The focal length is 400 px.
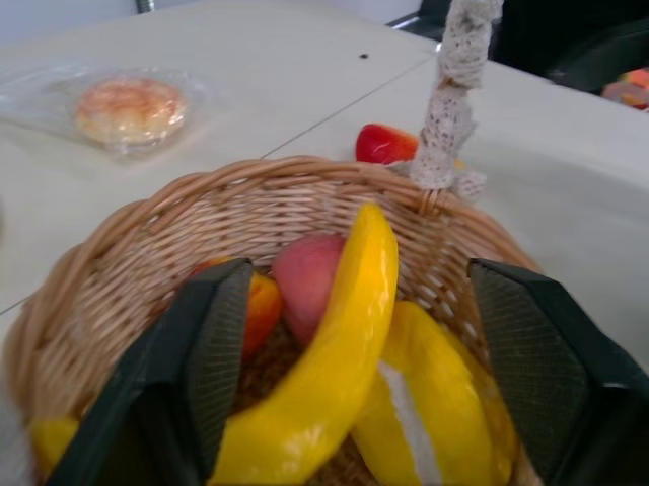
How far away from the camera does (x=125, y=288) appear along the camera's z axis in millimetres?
182

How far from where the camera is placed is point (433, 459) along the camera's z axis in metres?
0.145

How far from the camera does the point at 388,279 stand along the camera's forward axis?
0.169 metres

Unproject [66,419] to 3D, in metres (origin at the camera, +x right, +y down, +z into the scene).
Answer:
(-0.089, 0.061, 0.136)

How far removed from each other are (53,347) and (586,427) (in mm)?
156

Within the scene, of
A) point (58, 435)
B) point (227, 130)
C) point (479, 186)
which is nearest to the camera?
point (58, 435)

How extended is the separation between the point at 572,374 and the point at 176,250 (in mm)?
180

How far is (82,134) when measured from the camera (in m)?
0.360

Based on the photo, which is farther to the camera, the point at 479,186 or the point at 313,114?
the point at 313,114

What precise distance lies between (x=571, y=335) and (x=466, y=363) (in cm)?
11.0

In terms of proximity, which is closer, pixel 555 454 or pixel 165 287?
pixel 555 454

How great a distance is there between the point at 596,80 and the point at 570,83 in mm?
17

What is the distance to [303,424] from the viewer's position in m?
0.135

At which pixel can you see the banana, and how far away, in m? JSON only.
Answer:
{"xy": [345, 344], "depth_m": 0.152}

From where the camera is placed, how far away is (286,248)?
0.207m

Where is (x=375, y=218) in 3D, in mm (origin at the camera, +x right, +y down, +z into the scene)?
(24, -12, 188)

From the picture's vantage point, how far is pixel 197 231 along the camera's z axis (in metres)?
0.205

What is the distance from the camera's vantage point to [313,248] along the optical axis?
20.1cm
